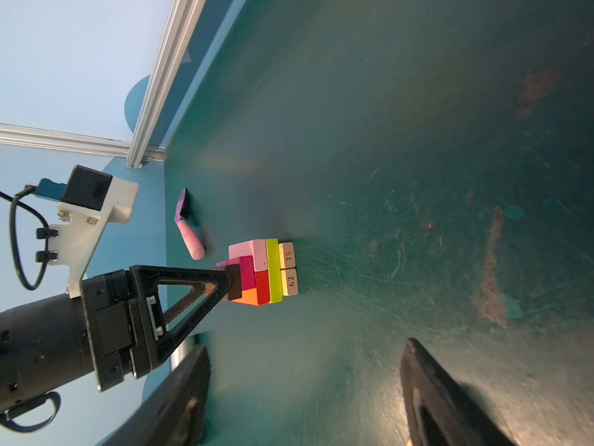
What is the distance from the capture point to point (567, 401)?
0.404 feet

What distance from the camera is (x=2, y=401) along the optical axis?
0.158 meters

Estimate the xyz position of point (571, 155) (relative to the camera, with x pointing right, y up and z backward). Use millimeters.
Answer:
(125, 29, -117)

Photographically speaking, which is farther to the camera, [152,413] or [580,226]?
[580,226]

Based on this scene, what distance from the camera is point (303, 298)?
10.70 inches

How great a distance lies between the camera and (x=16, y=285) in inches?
24.59

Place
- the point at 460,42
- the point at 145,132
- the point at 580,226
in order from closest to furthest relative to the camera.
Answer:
the point at 580,226 < the point at 460,42 < the point at 145,132

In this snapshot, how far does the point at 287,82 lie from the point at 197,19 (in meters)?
0.175

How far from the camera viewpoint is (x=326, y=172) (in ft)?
0.795

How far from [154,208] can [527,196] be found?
85.6 centimetres

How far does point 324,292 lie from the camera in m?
0.248

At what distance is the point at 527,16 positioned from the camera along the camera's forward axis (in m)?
0.126

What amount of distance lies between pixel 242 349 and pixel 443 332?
0.965 feet

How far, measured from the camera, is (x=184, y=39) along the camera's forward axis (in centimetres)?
36.8

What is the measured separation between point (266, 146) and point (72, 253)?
21.4cm

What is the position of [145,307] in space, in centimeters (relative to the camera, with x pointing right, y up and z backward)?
(-10.1, -5.2, -17.7)

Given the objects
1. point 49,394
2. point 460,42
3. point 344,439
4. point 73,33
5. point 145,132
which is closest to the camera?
point 460,42

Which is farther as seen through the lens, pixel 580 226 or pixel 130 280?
pixel 130 280

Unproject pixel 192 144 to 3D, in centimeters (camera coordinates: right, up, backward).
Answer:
(-23.2, 16.5, -57.3)

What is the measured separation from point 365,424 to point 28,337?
23.5 centimetres

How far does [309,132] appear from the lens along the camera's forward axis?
260mm

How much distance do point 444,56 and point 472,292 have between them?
134 mm

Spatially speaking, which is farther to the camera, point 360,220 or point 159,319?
point 360,220
